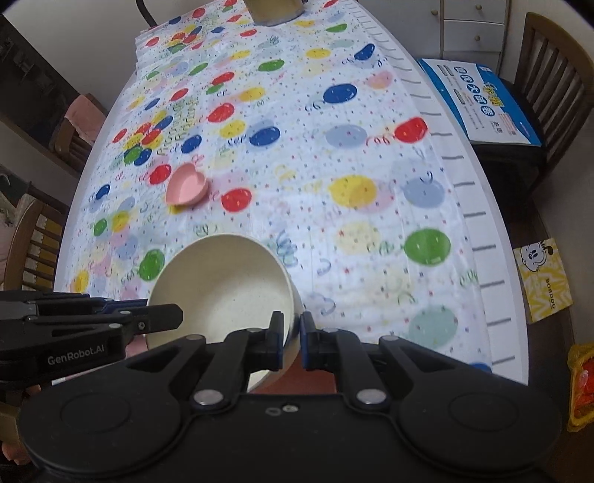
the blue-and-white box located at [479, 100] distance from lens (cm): 59.5
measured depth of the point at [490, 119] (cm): 56.4
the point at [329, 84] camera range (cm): 36.7
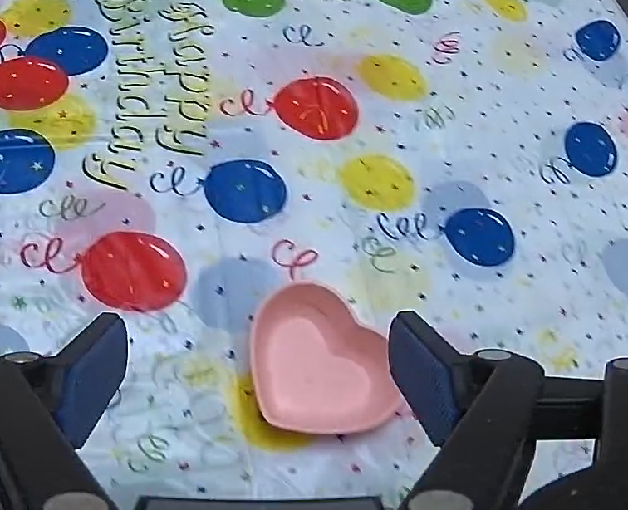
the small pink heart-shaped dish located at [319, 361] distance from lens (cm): 28.9
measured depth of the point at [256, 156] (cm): 33.2
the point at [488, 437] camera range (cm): 8.0
